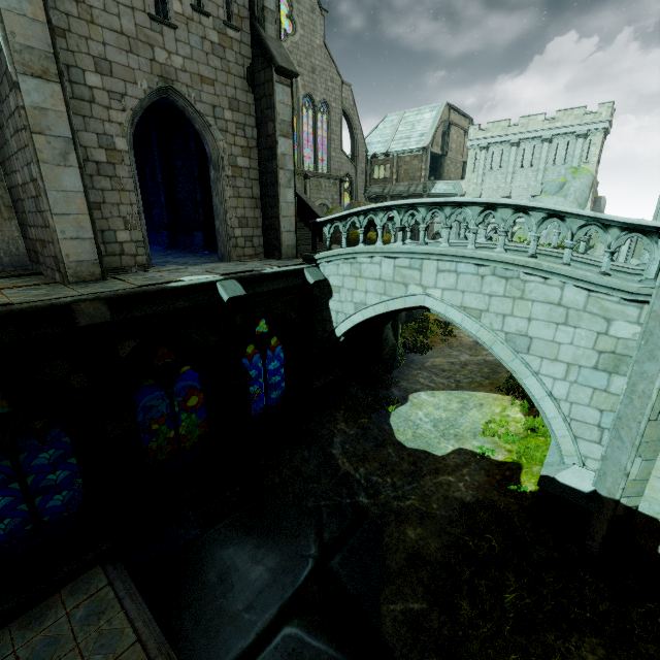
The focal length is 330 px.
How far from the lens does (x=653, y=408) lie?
6.12 meters

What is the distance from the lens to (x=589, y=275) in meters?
6.61

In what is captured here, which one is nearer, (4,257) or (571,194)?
(4,257)

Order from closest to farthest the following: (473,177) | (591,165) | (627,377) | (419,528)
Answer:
(627,377)
(419,528)
(591,165)
(473,177)

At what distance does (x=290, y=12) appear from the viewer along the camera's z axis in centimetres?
2892

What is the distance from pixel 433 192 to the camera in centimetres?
4269

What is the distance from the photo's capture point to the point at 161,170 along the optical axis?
53.1 feet

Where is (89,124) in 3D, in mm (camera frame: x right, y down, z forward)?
(-5986, -5114, 8203)

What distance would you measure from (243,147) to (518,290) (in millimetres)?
9895

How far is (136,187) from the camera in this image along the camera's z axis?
937 centimetres

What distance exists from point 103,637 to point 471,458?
1031cm

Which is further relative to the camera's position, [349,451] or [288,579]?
[349,451]

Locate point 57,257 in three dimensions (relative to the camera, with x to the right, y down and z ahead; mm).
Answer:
(-6160, -1642, 7453)

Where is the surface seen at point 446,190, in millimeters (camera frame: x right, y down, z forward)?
(15106, -18195, 42969)

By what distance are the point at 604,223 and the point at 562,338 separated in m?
2.45

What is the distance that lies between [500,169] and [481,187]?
2716 mm

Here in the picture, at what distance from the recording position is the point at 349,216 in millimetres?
10359

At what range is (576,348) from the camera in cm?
718

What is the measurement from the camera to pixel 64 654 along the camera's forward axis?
6.17m

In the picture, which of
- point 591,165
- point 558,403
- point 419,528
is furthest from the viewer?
point 591,165

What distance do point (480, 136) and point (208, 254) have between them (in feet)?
133

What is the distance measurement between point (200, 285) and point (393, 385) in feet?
34.6

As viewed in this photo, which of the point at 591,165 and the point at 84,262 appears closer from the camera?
the point at 84,262
